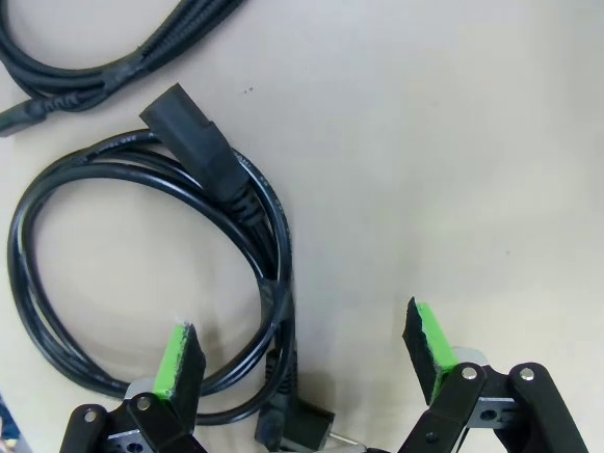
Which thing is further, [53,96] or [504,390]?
[53,96]

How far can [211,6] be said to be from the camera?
0.412 feet

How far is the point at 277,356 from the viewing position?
6.52 inches

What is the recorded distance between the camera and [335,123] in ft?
0.487

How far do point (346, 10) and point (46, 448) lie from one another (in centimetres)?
37.5

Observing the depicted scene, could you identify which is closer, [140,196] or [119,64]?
[119,64]

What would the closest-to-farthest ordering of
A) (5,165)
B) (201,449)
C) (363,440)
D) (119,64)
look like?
1. (201,449)
2. (119,64)
3. (5,165)
4. (363,440)

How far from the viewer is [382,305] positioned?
0.559 ft

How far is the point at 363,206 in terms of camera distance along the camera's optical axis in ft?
0.517

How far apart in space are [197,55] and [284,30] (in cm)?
3.8

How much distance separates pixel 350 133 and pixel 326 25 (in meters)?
0.046

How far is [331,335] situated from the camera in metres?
0.176

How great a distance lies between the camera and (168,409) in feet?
0.294

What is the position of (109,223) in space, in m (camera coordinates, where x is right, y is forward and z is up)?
(-0.092, 0.165, 0.001)

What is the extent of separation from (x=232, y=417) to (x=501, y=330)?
0.466ft

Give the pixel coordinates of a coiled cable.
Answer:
(153, 276)

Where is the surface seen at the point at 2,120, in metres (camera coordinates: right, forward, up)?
(-0.145, 0.135, 0.052)

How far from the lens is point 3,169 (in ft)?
0.524
